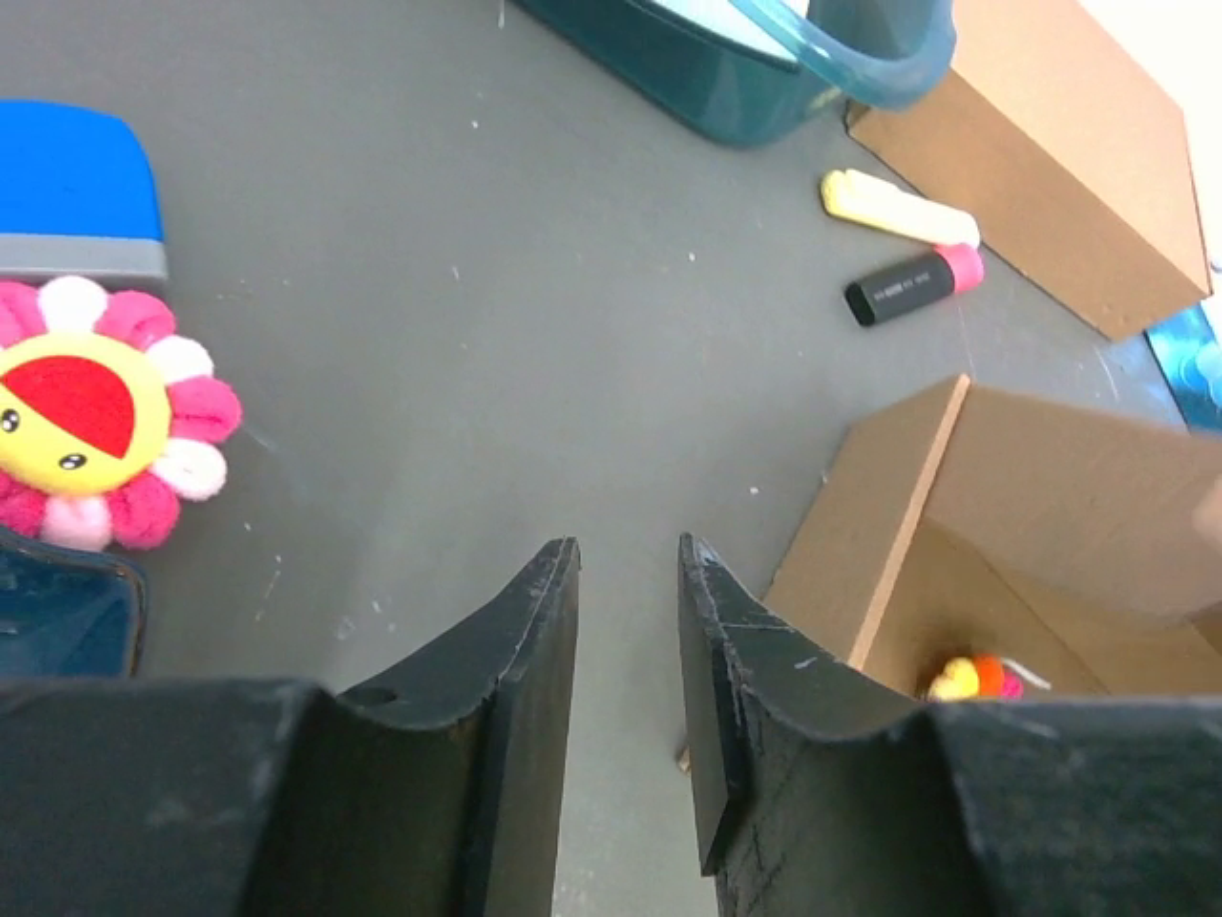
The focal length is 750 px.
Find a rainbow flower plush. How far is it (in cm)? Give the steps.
Pixel: (117, 415)
Endpoints: (120, 293), (120, 543)
Span in the image = 543 - 293 = 250 px
Actual span: about 6.4 cm
Distance from the camera = focal length * actual span / span in the image = 750 * 6.4 / 250 = 19.2 cm
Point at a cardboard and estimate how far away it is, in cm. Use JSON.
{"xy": [1045, 134], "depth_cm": 40.8}
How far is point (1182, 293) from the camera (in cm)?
46.6
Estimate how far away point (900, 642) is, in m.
0.32
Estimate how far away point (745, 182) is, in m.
0.36
